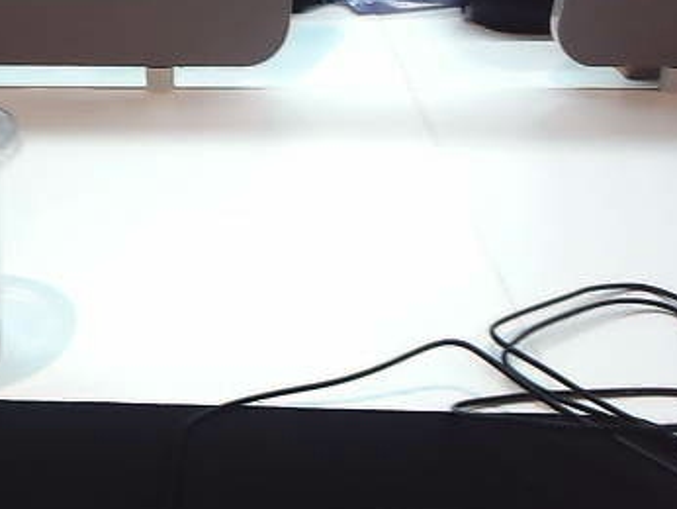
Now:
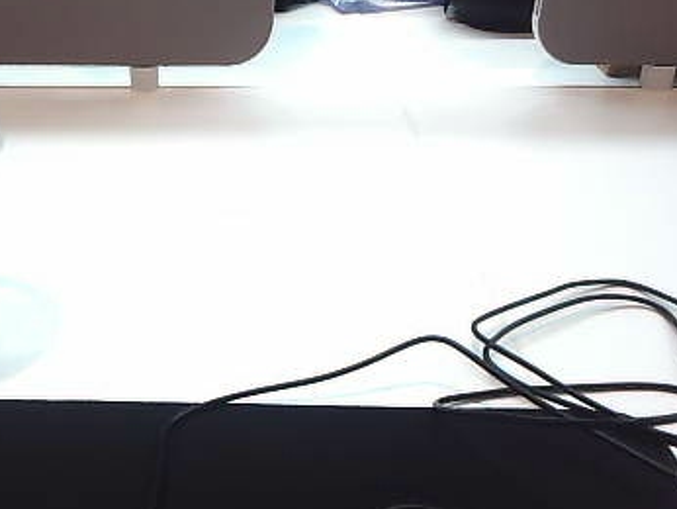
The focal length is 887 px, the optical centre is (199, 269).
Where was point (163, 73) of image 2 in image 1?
[178, 74]
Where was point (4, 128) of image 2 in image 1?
[23, 129]
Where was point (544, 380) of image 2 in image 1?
[564, 385]
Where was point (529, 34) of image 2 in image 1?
[547, 36]
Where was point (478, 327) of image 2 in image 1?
[497, 331]
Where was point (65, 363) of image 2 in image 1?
[80, 364]
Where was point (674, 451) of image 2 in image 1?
out of view
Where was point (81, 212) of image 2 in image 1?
[96, 213]
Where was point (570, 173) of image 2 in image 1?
[588, 176]
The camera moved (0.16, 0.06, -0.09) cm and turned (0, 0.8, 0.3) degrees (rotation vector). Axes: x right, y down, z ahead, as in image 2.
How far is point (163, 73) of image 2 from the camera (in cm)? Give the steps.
In image 1: (178, 74)
Lens distortion: small
Without the rotation = (178, 74) rotated by (0, -0.8, -0.3) degrees = (165, 74)
Parallax in x = 165 - 163 = 2 px, too small to triangulate
Depth by eye ~ 75.2 cm
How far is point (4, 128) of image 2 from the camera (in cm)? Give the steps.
In image 1: (23, 129)
Lens distortion: small
Without the rotation = (23, 129) rotated by (0, -0.8, -0.3) degrees = (9, 130)
Parallax in x = 9 - 4 = 5 px, too small to triangulate
Depth by eye ~ 64.9 cm
